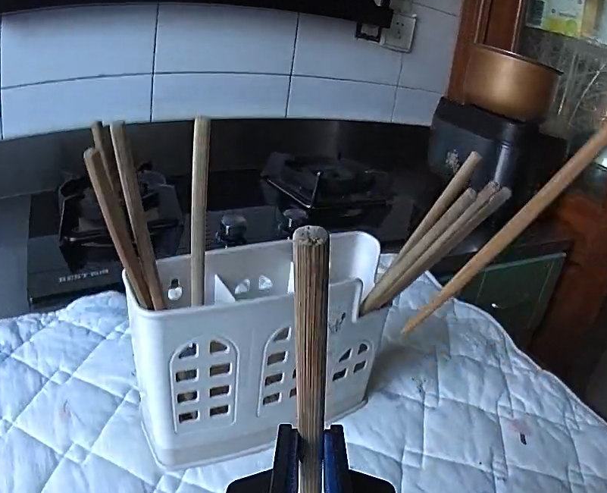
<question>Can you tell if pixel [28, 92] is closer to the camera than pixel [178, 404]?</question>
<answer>no</answer>
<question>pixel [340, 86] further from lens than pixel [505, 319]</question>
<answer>yes</answer>
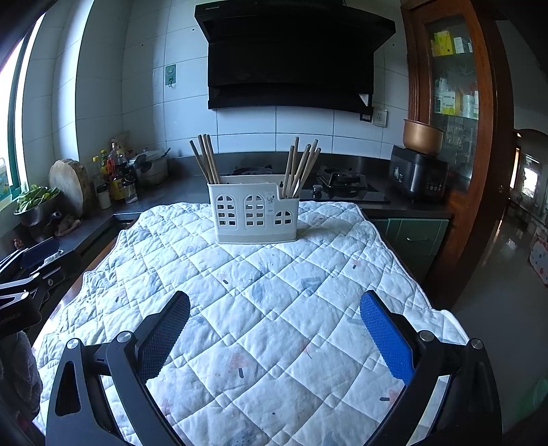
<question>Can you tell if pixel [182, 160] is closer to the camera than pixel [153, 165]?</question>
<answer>no</answer>
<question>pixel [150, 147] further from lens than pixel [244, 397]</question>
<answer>yes</answer>
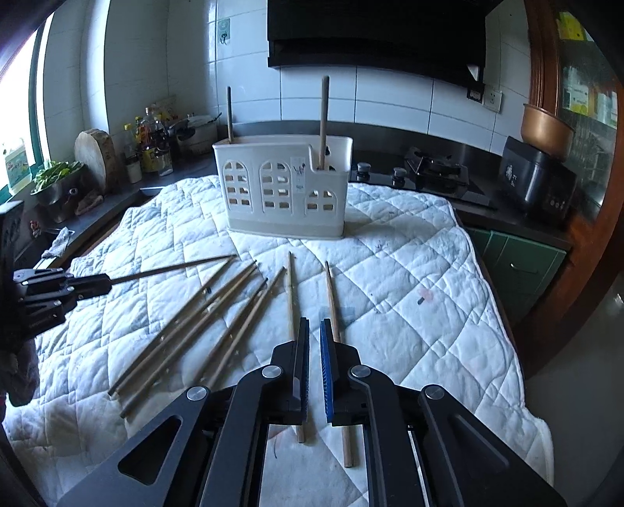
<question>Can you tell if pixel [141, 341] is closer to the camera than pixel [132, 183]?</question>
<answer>yes</answer>
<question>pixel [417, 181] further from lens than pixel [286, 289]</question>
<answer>yes</answer>
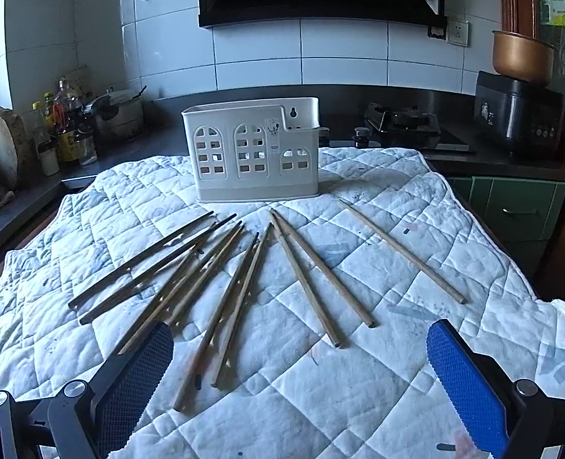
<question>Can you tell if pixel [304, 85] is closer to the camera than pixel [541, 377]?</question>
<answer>no</answer>
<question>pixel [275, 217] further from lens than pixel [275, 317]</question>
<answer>yes</answer>
